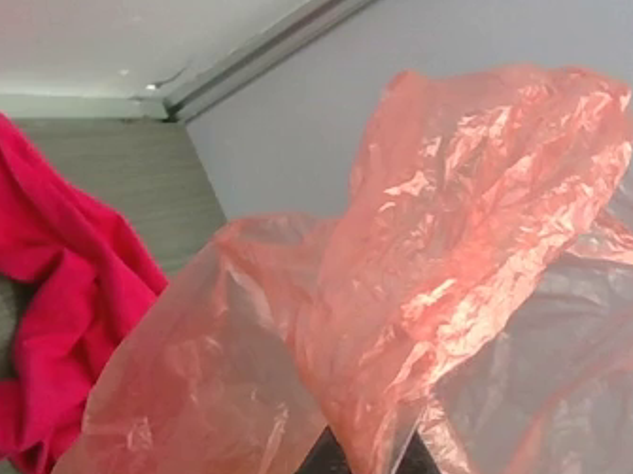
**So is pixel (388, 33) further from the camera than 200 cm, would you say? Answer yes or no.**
No

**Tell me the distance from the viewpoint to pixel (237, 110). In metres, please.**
It's roughly 0.93 m from the lens.

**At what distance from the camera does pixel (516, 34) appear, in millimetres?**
I'd say 779 mm.

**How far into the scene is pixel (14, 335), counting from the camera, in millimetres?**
About 626 mm.

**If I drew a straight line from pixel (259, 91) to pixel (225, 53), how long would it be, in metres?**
0.05 m

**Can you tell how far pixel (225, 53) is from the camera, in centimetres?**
Around 89 cm.

